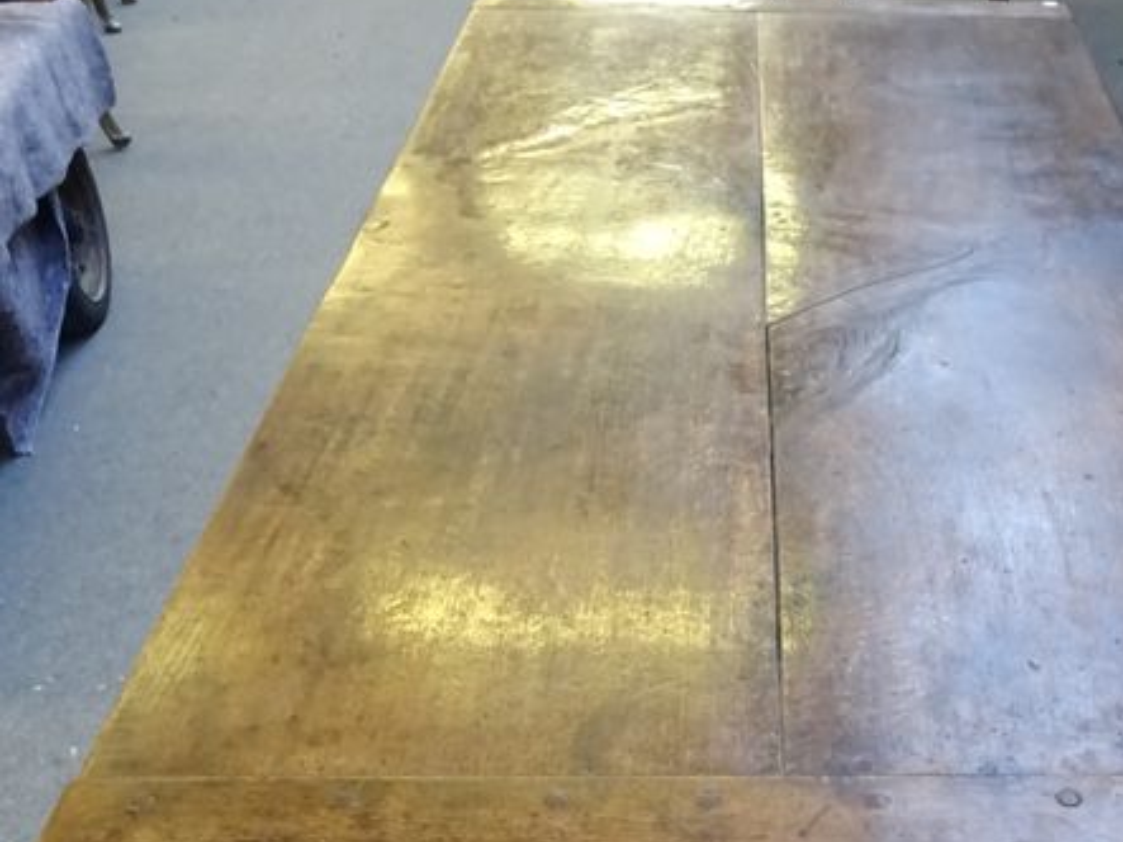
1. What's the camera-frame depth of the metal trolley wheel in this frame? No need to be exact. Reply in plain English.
It's 11 feet away.
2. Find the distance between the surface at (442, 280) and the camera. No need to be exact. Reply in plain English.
It's about 7 feet away.
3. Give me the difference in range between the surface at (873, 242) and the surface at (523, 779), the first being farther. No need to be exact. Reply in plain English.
2 feet more distance.
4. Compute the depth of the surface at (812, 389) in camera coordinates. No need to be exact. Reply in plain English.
Depth: 6 feet.
